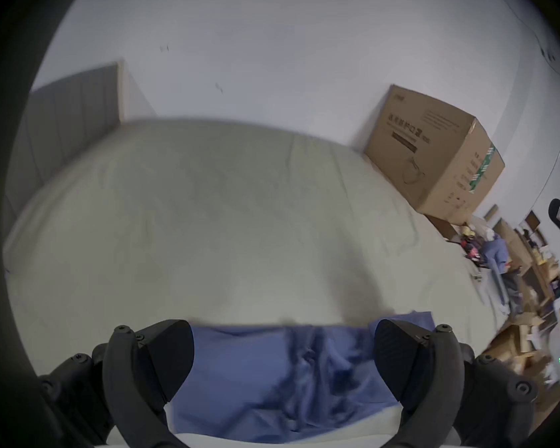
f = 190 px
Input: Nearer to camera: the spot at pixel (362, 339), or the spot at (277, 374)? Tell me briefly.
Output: I'd say the spot at (277, 374).
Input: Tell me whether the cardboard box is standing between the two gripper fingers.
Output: No, the box is away from the gripper, at the far right of the pale covered surface.
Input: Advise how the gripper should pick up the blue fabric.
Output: Pinch a raised fold of the cloth gently and lift it slowly so it doesn't slip.
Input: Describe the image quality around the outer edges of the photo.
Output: The wide-angle lens bends the scene, and the corners are dark.
